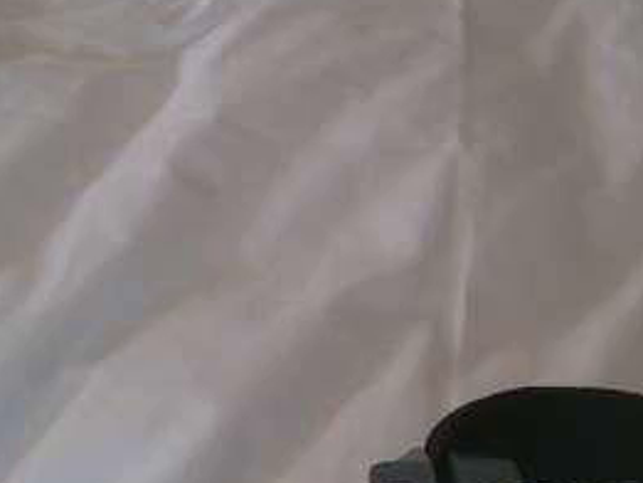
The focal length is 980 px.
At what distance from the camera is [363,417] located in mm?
378

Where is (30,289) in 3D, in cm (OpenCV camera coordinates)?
(-12.4, 2.1, 42.5)

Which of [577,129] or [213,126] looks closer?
[213,126]

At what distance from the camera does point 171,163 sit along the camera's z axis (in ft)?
1.681

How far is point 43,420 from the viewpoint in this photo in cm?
36.9

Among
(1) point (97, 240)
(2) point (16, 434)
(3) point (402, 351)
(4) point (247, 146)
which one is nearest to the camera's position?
(2) point (16, 434)

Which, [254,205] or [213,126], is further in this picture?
[213,126]

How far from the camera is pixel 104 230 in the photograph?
18.25 inches

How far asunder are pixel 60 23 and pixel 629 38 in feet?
1.368

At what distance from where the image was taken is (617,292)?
47.5 cm

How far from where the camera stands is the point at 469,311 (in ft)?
1.445

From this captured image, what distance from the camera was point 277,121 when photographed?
1.836 feet

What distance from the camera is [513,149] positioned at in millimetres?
566

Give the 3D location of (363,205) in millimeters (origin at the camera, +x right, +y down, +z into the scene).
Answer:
(22, -18, 497)

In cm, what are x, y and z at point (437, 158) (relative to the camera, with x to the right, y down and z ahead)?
(6.5, -4.6, 54.0)

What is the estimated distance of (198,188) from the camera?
49.7 centimetres

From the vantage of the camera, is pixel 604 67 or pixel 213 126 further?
pixel 604 67

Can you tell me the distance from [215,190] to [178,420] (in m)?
0.161

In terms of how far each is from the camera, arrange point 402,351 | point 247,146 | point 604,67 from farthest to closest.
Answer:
1. point 604,67
2. point 247,146
3. point 402,351

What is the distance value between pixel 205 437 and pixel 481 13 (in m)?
0.469

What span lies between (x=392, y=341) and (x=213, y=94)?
0.226 metres

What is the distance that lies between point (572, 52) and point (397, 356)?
1.248 feet

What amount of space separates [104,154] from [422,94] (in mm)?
197
